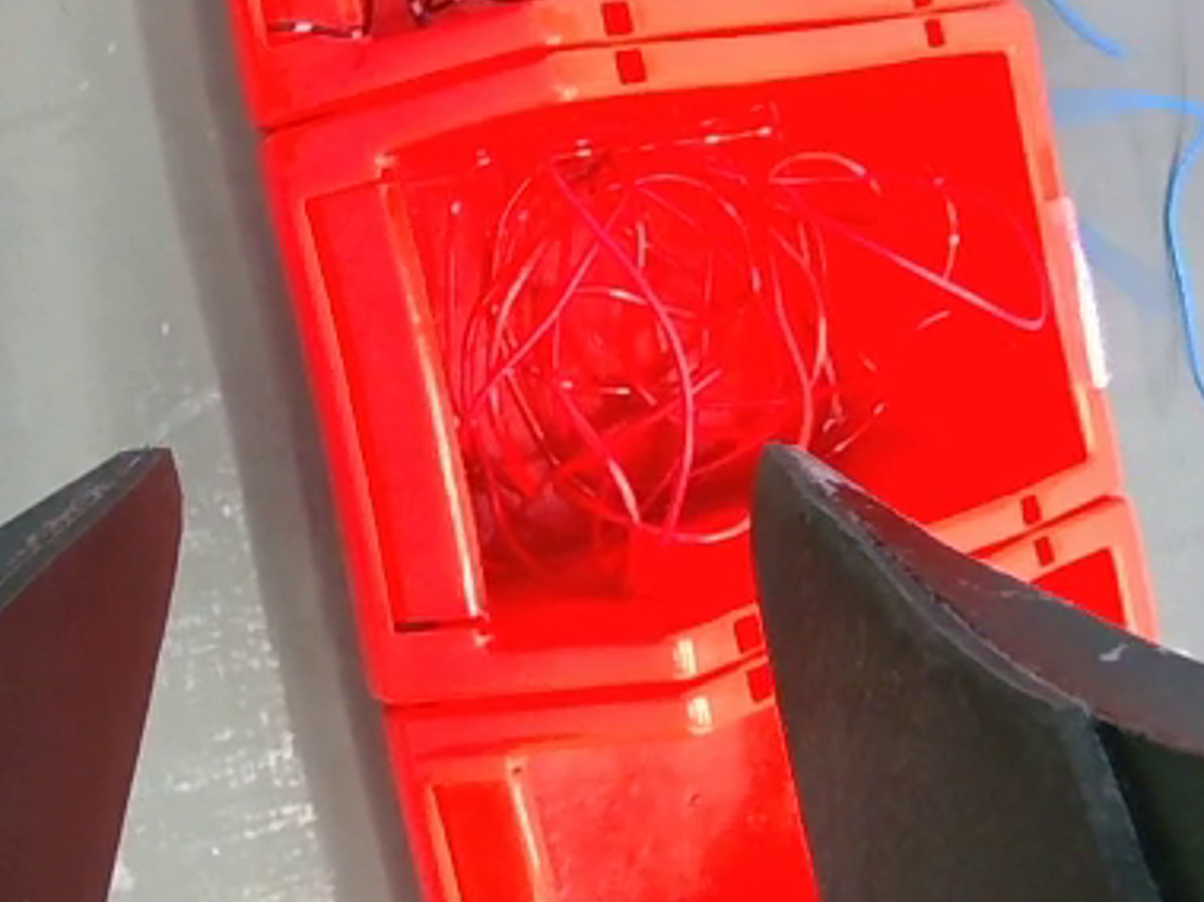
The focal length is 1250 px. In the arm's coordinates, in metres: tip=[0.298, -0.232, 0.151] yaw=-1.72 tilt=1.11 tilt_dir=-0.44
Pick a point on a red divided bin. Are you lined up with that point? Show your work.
Red divided bin: pixel (605, 843)
Spot straight below the gripper: (151, 501)
Error right in the image ≈ 0.118 m
Error up in the image ≈ -0.083 m
Image right, in the arm's axes = (cos(yaw), sin(yaw)) = (cos(-1.72), sin(-1.72)) = (-0.149, -0.989)
Image up, in the arm's axes = (-sin(yaw), cos(yaw)) = (0.989, -0.149)
Move = error right * image right + error up * image up = 0.118 * (-0.149, -0.989) + (-0.083) * (0.989, -0.149) = (-0.100, -0.104) m
Goal = tip + move = (0.298, -0.232) + (-0.100, -0.104) = (0.198, -0.336) m
Length of the move = sqrt((-0.100)^2 + (-0.104)^2) = 0.144 m
Lined up (within 0.02 m)? 0.144 >= 0.02, so no
